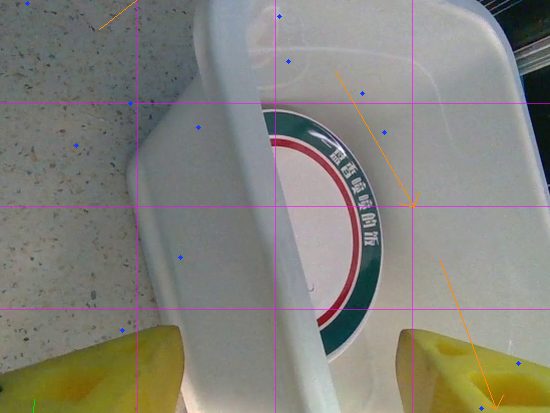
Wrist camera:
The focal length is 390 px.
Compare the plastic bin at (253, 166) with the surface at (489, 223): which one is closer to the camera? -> plastic bin at (253, 166)
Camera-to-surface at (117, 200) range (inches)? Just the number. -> 10.4
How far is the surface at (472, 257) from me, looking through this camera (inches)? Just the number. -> 11.4
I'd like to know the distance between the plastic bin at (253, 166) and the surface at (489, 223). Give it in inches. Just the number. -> 8.9
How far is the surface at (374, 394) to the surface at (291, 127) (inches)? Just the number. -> 10.2
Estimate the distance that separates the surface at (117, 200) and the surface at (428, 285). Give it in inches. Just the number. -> 9.9
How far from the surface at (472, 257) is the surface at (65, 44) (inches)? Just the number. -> 12.7
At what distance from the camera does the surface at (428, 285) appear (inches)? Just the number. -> 12.7
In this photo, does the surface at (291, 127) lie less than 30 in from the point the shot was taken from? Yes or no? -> yes
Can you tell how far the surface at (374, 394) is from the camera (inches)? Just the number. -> 14.3
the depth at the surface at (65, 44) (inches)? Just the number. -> 10.2
